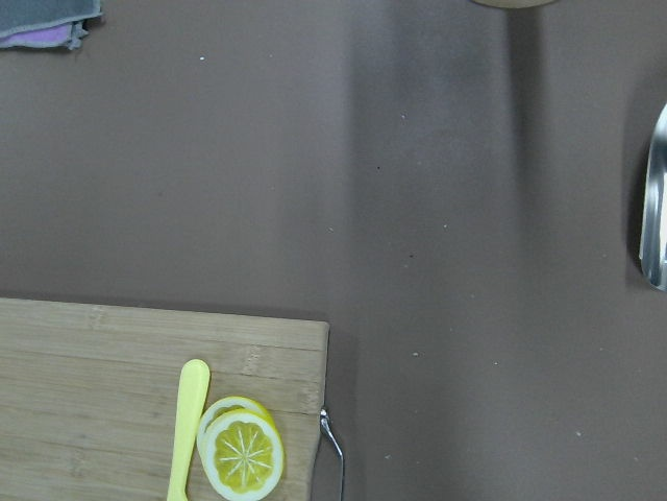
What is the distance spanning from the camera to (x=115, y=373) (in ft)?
1.226

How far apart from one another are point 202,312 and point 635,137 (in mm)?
340

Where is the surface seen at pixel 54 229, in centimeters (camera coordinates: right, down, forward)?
(-24.5, -1.7, 42.1)

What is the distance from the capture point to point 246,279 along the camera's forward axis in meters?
0.381

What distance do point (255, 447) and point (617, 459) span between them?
240mm

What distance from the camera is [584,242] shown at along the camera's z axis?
337 millimetres

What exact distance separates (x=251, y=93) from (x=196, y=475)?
0.299m

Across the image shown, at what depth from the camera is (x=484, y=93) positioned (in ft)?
1.195

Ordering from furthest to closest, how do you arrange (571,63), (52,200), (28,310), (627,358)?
(52,200) > (28,310) > (571,63) > (627,358)

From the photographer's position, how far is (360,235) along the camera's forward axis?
0.368 m

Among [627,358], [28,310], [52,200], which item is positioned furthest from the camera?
[52,200]

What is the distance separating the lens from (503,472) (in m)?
0.327

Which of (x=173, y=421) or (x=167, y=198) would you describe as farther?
(x=167, y=198)

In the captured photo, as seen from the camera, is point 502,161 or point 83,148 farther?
point 83,148

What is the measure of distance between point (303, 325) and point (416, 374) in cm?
8.8

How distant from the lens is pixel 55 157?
16.97 inches

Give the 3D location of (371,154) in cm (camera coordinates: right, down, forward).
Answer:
(2.9, -7.3, 37.5)

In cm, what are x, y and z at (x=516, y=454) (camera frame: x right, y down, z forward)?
(12.4, 14.0, 32.7)

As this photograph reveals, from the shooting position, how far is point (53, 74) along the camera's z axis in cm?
44.3

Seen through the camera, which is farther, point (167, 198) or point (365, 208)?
point (167, 198)

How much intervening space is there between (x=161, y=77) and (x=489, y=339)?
0.347 metres

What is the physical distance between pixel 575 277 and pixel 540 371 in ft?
0.228

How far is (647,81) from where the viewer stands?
0.343 metres
